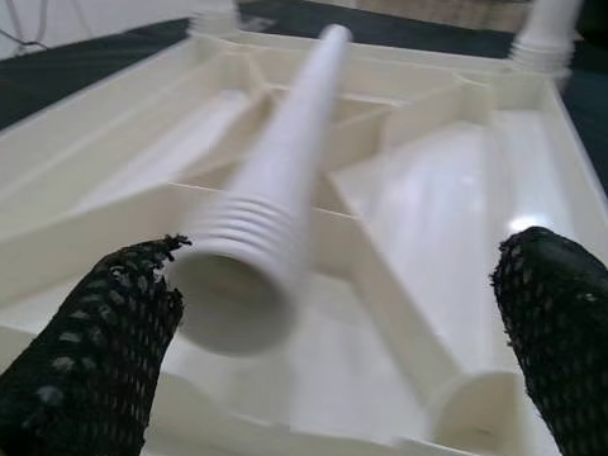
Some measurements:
I'm trying to tell which is farther from the camera, the point at (594, 402) or the point at (490, 24).
The point at (490, 24).
Which is nearer in depth, the point at (350, 321) or the point at (557, 245)?
The point at (557, 245).
Let me check the distance from the point at (275, 451) to the point at (388, 345).
6.1 centimetres.
Can you tell if the point at (551, 384) is more than 10 centimetres away from the camera?
Nope.
